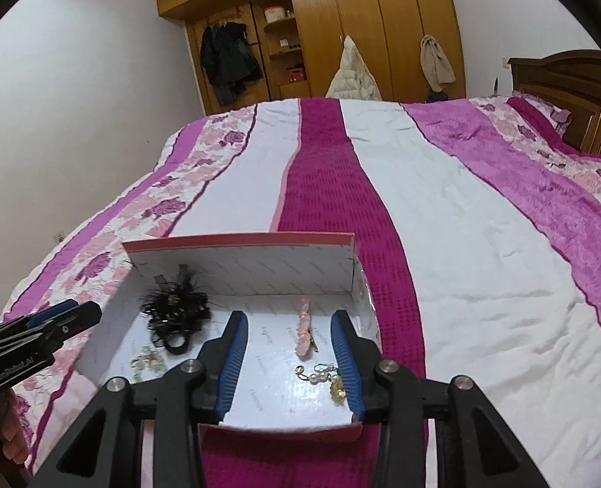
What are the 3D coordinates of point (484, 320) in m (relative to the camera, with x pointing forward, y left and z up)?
(0.208, -0.188, -0.075)

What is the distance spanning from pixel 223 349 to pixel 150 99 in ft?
8.81

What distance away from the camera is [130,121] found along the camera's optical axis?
5.565 ft

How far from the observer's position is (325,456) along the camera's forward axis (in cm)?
14.3

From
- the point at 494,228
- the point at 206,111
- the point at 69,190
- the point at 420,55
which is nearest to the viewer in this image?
the point at 494,228

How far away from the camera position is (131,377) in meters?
0.20

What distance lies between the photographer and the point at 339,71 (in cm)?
197.3

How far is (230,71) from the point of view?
94.19 inches

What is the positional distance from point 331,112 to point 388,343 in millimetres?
1018

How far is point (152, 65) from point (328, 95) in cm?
177.3

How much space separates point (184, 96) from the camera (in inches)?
95.12

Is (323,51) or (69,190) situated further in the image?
(323,51)

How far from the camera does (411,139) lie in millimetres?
790

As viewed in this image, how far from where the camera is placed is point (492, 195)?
410mm

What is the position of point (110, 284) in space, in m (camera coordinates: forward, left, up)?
(0.326, 0.296, -0.063)

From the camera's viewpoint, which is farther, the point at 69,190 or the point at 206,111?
the point at 206,111

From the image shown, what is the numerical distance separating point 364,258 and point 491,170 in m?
0.49

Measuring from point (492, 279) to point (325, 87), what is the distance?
95.87 inches

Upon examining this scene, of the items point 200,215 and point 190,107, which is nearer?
point 200,215

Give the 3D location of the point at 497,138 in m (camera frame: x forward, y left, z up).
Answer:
(0.761, -0.796, 0.428)

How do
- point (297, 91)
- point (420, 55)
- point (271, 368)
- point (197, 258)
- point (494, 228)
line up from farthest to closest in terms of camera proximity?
point (297, 91) > point (420, 55) > point (494, 228) > point (197, 258) > point (271, 368)

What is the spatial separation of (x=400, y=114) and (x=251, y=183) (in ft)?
2.48

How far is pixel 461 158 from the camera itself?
1.952 feet
